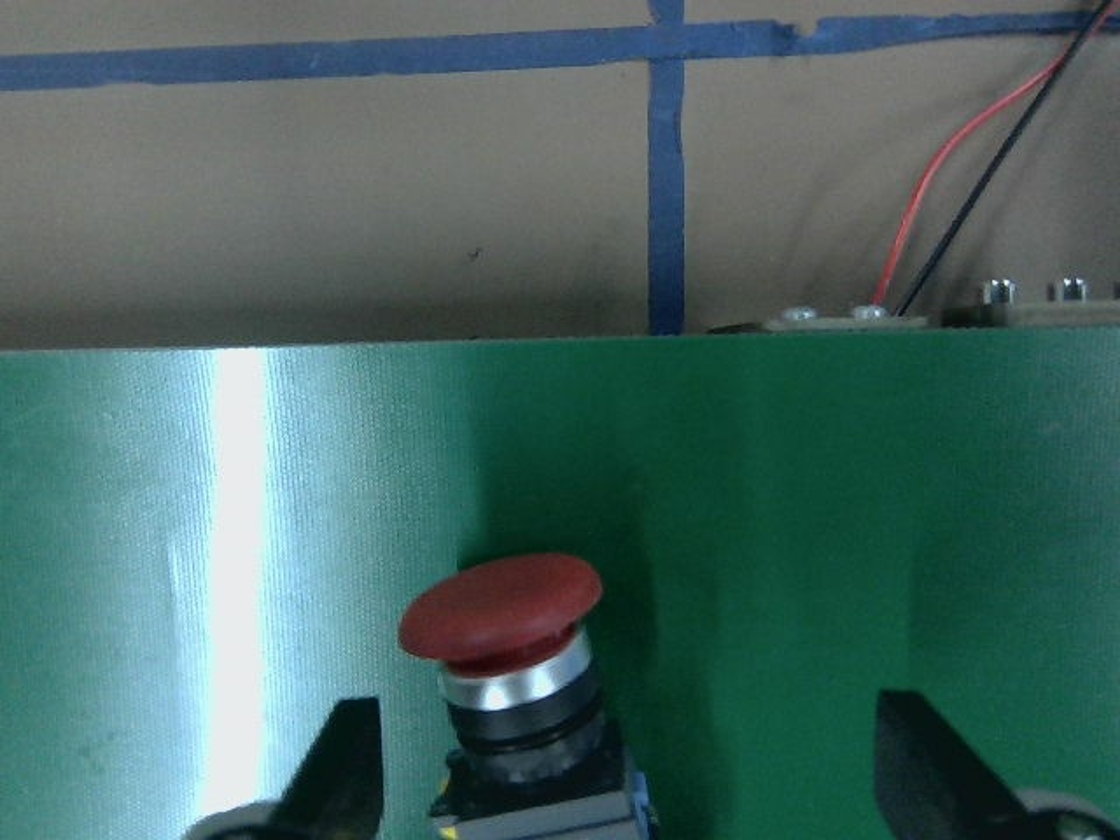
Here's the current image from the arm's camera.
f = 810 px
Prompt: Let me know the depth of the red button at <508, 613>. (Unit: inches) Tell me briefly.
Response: The red button at <508, 613> sits 5.9 in from the camera.

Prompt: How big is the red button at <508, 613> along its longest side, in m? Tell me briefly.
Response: The maximum extent of the red button at <508, 613> is roughly 0.040 m.

